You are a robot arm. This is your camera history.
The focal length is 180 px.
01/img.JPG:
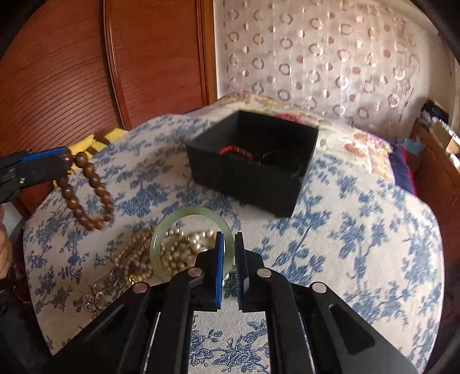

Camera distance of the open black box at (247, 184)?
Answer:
~0.175 m.
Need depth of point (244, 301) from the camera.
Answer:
~0.068 m.
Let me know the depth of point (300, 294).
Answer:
~0.069 m.
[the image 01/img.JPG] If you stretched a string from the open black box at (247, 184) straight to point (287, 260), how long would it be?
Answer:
~0.083 m.
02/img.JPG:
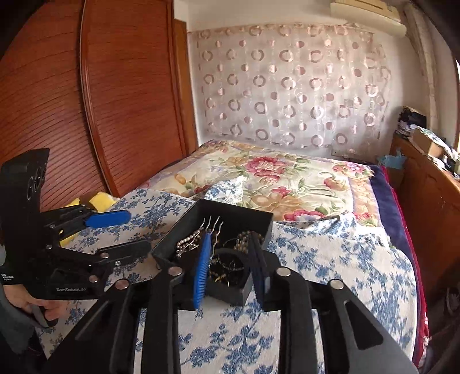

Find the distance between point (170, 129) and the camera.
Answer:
~1.199 m.
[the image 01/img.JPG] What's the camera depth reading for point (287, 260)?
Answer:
~0.148 m.
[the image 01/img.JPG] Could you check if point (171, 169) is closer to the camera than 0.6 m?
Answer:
Yep.
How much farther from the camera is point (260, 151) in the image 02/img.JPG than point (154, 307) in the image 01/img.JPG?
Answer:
1.281 m.
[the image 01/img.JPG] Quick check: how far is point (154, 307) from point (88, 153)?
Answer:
~0.682 m.
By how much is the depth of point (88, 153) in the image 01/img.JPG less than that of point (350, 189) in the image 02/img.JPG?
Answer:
0.353 m.
